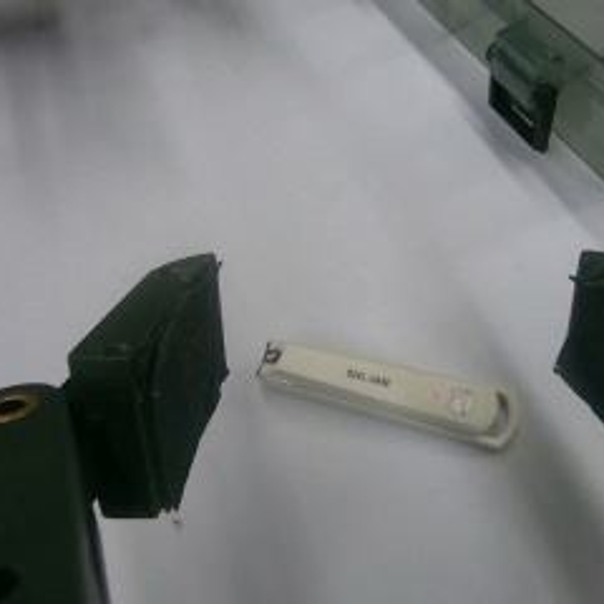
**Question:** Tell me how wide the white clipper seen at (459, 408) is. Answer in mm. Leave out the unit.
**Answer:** 14

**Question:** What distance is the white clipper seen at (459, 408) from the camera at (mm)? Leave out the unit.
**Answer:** 134

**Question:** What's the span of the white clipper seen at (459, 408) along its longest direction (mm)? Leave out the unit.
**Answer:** 69

